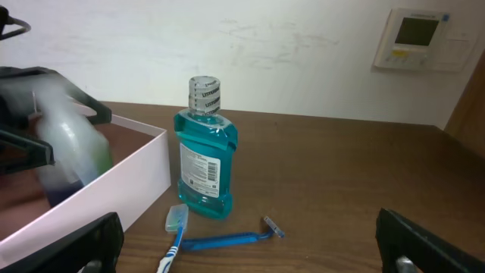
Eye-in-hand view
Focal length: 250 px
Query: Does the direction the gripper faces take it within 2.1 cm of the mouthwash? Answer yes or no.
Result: no
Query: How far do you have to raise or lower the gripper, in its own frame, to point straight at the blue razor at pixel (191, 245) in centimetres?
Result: down 15.1 cm
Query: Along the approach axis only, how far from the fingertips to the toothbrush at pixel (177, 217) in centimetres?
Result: 16.0 cm
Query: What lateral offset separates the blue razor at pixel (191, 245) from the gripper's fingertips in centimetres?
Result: left 5.5 cm
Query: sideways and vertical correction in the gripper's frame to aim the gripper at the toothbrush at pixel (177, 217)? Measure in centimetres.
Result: left 7.8 cm, down 14.5 cm
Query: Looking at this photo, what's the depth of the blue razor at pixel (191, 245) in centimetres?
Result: 26.9 cm
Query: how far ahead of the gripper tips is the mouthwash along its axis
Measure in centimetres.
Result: 16.0 cm
